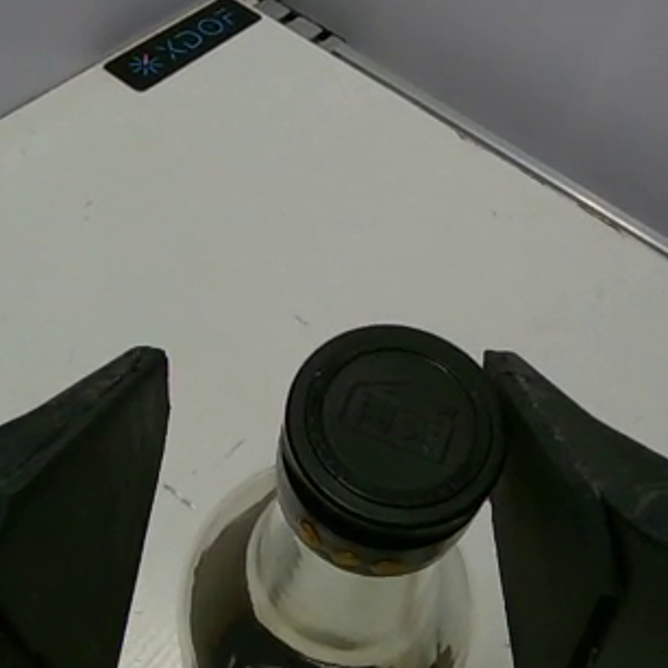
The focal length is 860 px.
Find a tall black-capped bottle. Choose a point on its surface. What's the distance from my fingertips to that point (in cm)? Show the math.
Where the fingertips would meet: pixel (320, 365), depth ≈ 14.9 cm
Tall black-capped bottle: pixel (327, 619), depth ≈ 14.2 cm
Ahead = object depth − fingertip depth = 14.2 − 14.9 = -0.7 cm
Right of the fingertips ≈ 0.1 cm
Down from the fingertips ≈ 4.2 cm
Total distance = √(ahead² + right² + down²) = √((-0.7)² + 0.1² + 4.2²) = 4.3 cm
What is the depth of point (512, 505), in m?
0.12
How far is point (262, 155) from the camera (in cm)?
48.8
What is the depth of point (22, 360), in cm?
38.8
